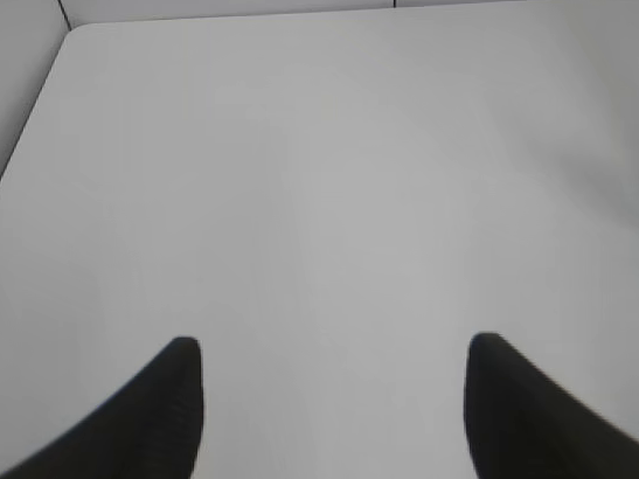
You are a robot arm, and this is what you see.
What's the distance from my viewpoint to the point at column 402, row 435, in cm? 35.6cm
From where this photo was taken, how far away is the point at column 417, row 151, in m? 0.517m
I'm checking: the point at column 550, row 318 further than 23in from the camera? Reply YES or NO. NO
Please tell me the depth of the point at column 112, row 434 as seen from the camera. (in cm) 8.3cm
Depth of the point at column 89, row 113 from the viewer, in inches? 22.5in
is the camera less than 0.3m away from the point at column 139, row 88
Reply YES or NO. NO
